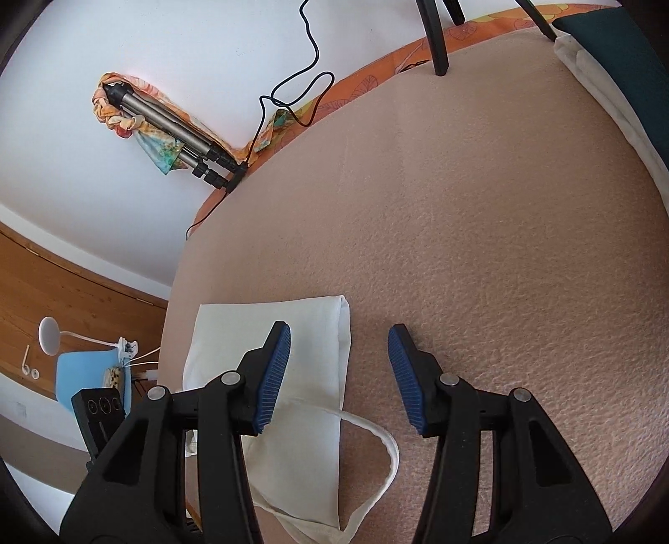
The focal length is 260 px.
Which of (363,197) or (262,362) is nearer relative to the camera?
(262,362)

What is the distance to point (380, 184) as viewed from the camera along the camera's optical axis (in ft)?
0.542

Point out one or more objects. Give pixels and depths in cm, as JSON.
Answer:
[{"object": "strap", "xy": [395, 455], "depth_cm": 9.2}]

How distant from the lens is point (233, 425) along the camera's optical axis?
61 millimetres

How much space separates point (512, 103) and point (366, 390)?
7.67 inches

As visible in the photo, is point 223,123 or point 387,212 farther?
point 223,123

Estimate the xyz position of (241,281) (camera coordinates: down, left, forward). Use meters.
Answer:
(0.018, 0.095, 0.249)

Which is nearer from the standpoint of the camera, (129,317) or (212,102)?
(212,102)

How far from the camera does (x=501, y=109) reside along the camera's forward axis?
11.7 cm

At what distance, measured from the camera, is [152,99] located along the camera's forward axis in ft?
0.842

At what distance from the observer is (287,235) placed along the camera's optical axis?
0.218 m

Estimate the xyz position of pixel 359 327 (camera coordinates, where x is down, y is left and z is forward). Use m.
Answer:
(0.035, -0.013, 0.139)

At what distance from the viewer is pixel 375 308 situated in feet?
0.445

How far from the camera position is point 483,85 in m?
0.131

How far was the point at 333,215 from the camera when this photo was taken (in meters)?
0.186

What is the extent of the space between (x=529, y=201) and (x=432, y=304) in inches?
2.78

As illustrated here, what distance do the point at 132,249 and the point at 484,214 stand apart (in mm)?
1322

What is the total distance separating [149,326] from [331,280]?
169.5 cm
